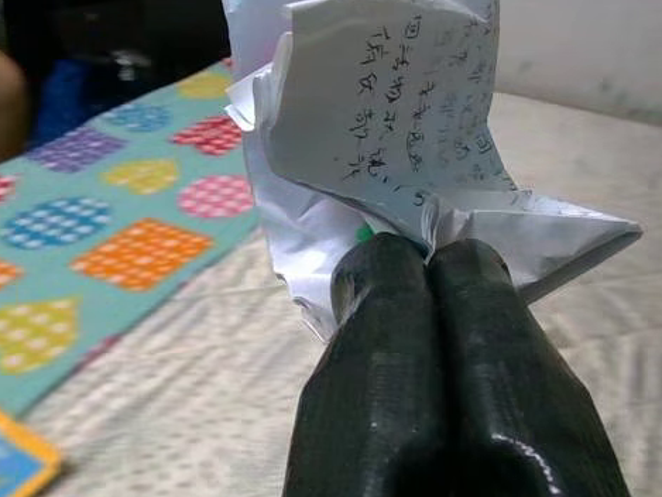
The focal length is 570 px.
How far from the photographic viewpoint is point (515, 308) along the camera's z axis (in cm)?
7.2

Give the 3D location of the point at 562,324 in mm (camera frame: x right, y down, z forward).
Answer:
(269, 89, 650)

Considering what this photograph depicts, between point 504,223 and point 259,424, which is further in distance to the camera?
point 259,424

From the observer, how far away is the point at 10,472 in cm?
50.3

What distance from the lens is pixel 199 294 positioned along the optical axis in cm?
70.2

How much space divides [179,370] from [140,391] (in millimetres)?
42

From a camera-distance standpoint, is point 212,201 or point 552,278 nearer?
point 552,278

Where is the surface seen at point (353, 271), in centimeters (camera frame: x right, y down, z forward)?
(0.4, 0.4, 9.3)

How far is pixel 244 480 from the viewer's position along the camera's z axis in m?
0.496

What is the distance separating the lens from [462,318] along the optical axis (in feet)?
0.235

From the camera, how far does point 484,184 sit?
14.0 cm

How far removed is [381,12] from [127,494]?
489mm

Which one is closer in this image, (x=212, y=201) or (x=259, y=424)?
(x=259, y=424)

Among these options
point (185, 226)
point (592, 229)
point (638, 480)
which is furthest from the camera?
point (185, 226)

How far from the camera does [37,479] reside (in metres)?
0.497

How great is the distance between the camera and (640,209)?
0.860 m

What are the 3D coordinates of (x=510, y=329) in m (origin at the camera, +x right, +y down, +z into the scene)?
(0.021, 0.010, 0.067)

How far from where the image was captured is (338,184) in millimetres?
118

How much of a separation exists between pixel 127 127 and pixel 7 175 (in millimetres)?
220

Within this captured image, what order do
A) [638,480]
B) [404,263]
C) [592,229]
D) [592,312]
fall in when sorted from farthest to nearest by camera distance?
[592,312]
[638,480]
[592,229]
[404,263]

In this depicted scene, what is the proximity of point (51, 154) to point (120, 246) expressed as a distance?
32.1 centimetres

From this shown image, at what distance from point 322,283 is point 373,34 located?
0.177 ft

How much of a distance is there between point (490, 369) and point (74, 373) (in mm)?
615
